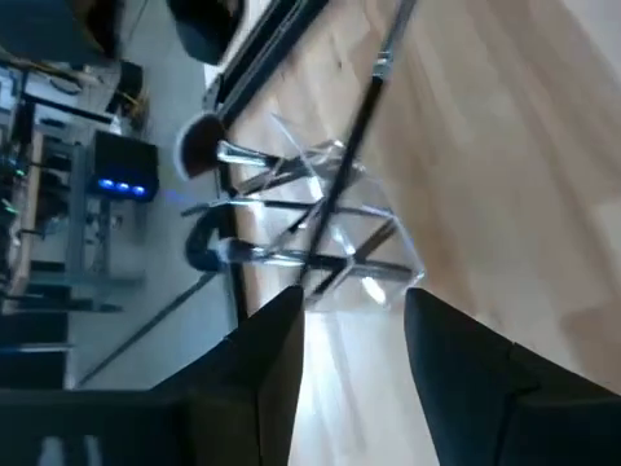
1. The spot at x=300, y=432 further away than the spot at x=272, y=294? Write 1 for yes and 0 for no.
0
2. If you measured straight from the spot at x=300, y=432 to the spot at x=437, y=101 with a ruler, what would you get (cm)?
About 31.2 cm apart.
3. Need to know if the spot at x=475, y=198 is further from the camera than the spot at x=29, y=192. Write 1 for yes and 0 for no.
0
4. What is the distance between the camera and the spot at x=167, y=264 (cm)?
Maybe 298.0 cm.
